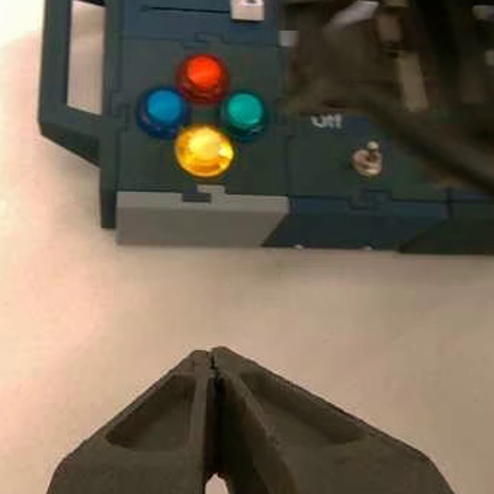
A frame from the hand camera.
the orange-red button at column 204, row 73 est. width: 3 cm
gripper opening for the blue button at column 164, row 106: 3 cm
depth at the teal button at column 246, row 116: 37 cm
